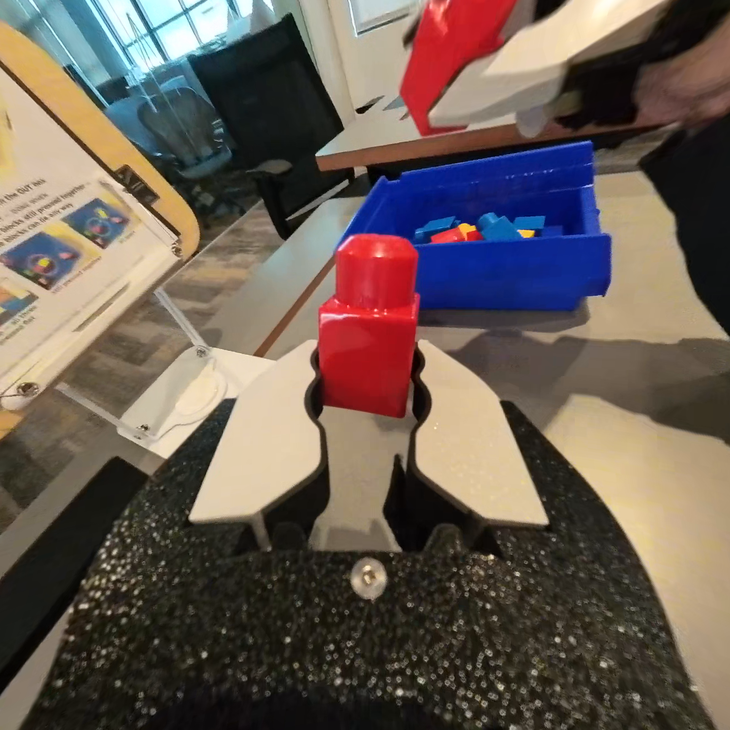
which of point column 310, row 166 and point column 316, row 334 does the camera see from farther away
Reply in plain English.
Answer:
Point column 310, row 166 is the farther one.
Quick one: how much further out is point column 200, row 26 than point column 38, row 220? No need to be exact. Reply in plain English.
Answer:
Roughly 134 inches farther from the camera.
Find the distance between point column 656, row 46 and the camera. No need to be exact. Reply in plain English.
Answer:
It's roughly 5 inches from the lens.
How far into the scene is point column 111, row 627, counting from the camera? No need to be exact. Reply in plain English.
Answer:
About 2 inches.
If I'm looking through this camera, how far away is point column 225, row 163? No need to be exact. Reply in plain English.
Answer:
108 inches from the camera.
Point column 38, row 220 from point column 225, row 163, distance? No need to be exact. Reply in plain English.
Answer:
Best guess: 124 inches.
